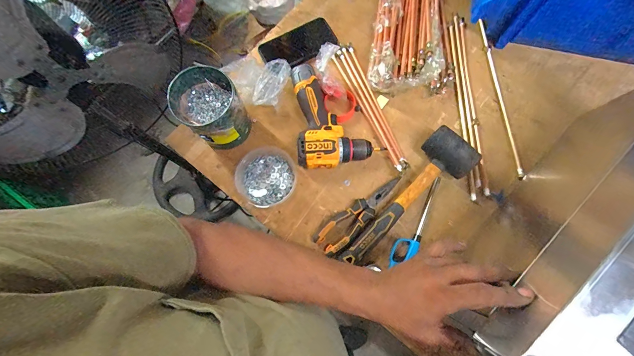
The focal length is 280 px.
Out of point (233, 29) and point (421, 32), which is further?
point (233, 29)

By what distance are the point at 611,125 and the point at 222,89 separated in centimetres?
68.8

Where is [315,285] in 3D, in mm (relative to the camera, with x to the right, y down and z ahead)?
(-1, 121, 316)

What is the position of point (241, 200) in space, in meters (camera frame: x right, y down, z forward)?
(-0.149, 0.044, 0.553)

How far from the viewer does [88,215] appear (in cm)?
24.6

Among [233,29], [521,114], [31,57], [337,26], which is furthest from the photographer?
[233,29]

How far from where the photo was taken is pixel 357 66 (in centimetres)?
61.7

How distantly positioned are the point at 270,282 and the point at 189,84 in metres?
0.374

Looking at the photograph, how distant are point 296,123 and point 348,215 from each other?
0.706ft

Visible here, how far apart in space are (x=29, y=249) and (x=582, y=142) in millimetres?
744

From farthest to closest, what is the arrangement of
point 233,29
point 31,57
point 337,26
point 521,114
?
point 233,29
point 337,26
point 521,114
point 31,57

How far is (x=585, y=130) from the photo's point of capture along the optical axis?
0.513 m

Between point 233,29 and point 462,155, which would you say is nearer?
point 462,155

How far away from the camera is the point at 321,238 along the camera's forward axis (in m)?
0.516

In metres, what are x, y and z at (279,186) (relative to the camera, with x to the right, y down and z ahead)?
(-0.073, 0.016, 0.547)

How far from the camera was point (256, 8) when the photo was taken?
1.307m

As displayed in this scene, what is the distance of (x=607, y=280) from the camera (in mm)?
228

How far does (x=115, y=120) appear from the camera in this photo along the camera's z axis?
0.782 m

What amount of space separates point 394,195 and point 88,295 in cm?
49.0

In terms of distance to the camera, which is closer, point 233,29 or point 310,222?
point 310,222

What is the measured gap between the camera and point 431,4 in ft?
2.018

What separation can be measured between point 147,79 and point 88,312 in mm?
703

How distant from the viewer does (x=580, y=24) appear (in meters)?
0.528
